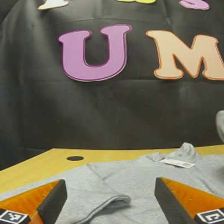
camera depth of the point at (29, 84) = 26.7 inches
measured depth of the point at (127, 60) = 26.5 inches
depth reading for the point at (211, 49) = 25.0 inches
point-to-point distance the point at (211, 49)–the point at (134, 64) = 14.0 inches
viewer distance to the point at (45, 70) = 26.9 inches
the point at (134, 64) camera distance = 26.4 inches
